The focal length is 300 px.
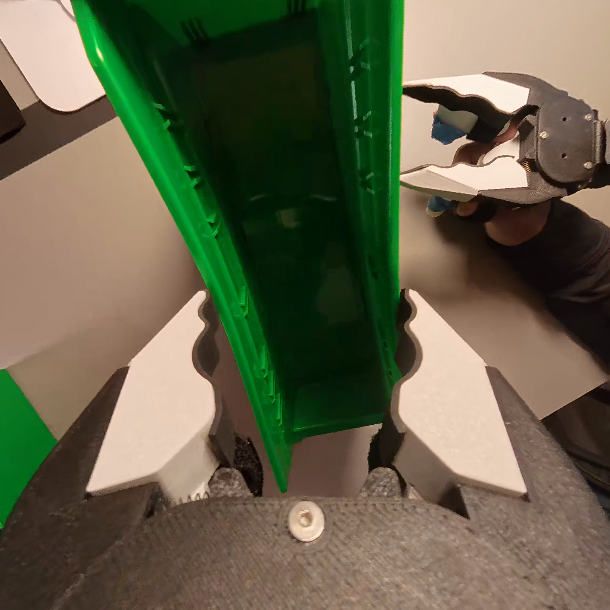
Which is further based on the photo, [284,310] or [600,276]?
[600,276]

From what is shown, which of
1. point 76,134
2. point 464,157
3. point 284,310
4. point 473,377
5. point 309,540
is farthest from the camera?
point 76,134

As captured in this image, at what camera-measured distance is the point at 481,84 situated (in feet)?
0.815

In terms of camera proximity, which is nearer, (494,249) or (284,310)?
(284,310)

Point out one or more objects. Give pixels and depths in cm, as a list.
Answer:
- bench [62,250]: 33.3 cm

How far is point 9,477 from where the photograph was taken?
0.274 metres

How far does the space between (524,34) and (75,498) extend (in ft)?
1.784

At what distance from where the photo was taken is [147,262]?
0.342 metres

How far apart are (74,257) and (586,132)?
49.0 centimetres

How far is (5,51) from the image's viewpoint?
317 millimetres

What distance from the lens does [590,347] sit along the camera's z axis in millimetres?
391

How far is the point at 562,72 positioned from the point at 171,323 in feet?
1.688

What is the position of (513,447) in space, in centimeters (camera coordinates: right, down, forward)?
(4.5, 3.1, 6.4)

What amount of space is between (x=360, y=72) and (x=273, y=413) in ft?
0.591

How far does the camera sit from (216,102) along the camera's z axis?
0.184 meters

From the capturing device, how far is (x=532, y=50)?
36.1 cm

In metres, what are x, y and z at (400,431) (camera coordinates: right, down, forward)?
(0.022, 0.029, 0.068)

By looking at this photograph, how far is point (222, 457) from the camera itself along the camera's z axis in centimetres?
7.2
